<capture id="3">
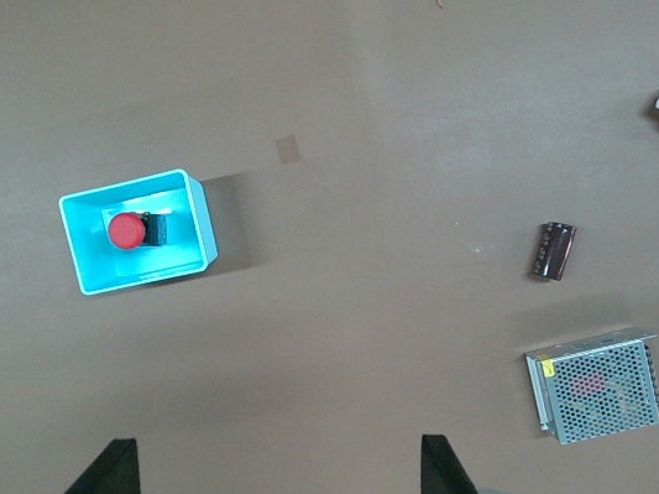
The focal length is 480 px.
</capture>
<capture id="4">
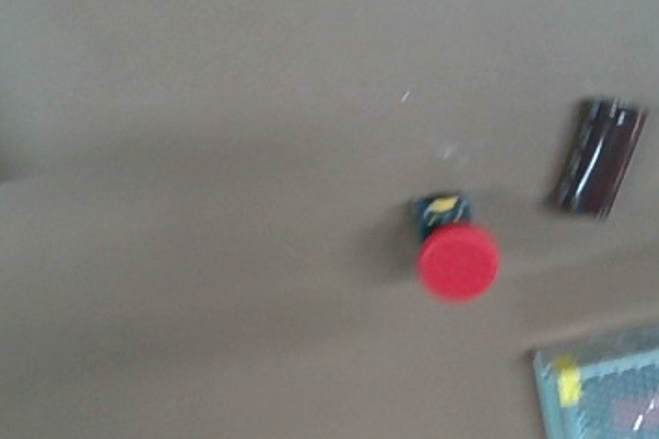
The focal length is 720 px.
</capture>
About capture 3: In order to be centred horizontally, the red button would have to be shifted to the right.
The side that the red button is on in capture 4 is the right.
